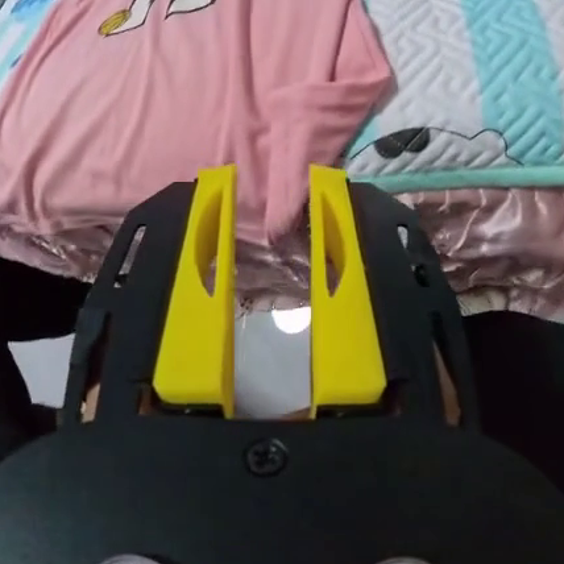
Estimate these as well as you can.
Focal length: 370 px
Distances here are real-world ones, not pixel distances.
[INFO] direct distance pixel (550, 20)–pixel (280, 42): 7.0 inches
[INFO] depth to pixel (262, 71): 8.4 inches
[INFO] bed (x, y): (560, 29)
